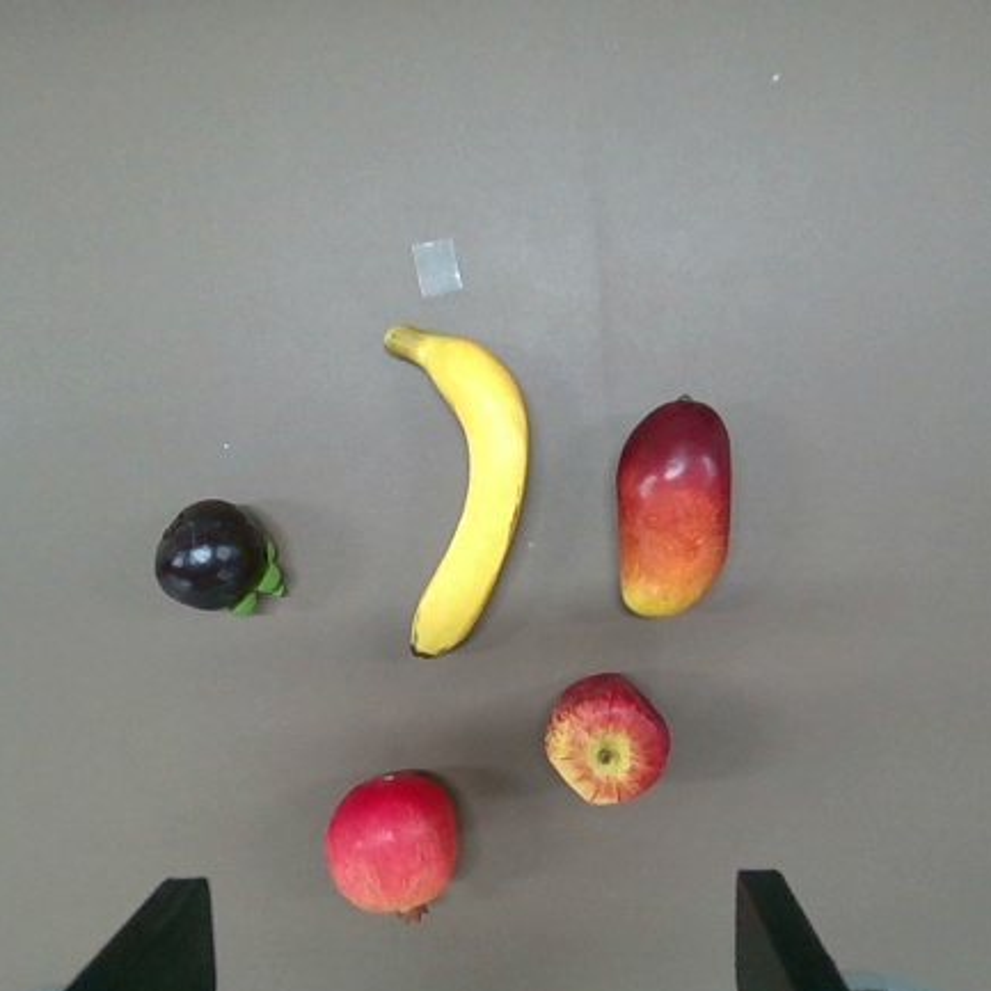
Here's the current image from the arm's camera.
Input: One person says the apple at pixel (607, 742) is left of the red round fruit at pixel (394, 829) in the camera view; another says right. Which word did the correct person use: left or right?
Output: Right
Input: To approach the apple from the side away from the red round fruit at pixel (394, 829), do I come in from the left or right, in the camera view?
Output: Right
Input: If a waterline drawn on the image rose steadily from its bottom edge, which of the red round fruit at pixel (394, 829) or the banana would it reach last?
Output: The banana
